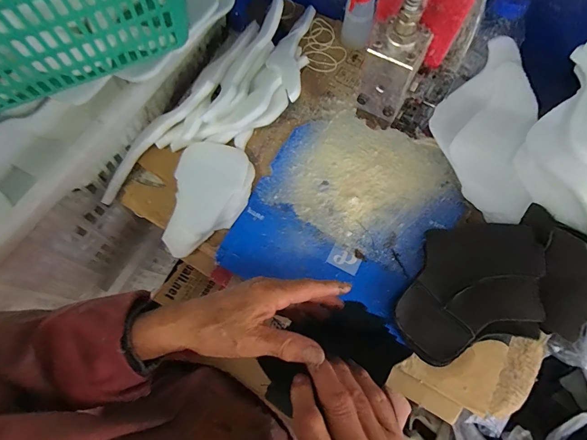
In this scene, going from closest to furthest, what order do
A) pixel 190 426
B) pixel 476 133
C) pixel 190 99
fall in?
1. pixel 190 426
2. pixel 476 133
3. pixel 190 99

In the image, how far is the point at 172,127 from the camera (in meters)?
0.55

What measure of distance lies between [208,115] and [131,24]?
157 mm

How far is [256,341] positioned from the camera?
0.29 meters

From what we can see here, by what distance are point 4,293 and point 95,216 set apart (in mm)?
197

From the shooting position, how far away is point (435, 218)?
51.6cm

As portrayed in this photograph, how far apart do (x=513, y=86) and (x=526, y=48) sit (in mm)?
71

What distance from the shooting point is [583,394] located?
0.61 m

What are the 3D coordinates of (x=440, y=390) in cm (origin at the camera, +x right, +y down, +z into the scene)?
(19.6, 22.8, 45.6)

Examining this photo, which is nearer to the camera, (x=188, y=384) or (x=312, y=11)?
(x=188, y=384)

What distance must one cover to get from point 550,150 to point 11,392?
57.9 cm

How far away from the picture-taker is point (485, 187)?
49.0 centimetres

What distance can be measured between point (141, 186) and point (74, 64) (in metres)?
0.19

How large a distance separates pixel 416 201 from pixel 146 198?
0.41 metres

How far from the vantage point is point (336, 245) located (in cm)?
51.0

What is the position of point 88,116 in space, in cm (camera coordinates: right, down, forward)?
(-30.9, -15.6, 51.8)

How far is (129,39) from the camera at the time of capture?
16.02 inches

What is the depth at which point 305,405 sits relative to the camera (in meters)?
0.27

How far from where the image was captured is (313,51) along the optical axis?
614mm

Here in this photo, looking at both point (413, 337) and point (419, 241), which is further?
point (419, 241)

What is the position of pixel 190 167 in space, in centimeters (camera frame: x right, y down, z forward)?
(-15.4, -7.9, 51.6)

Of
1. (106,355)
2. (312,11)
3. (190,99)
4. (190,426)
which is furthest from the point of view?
(312,11)
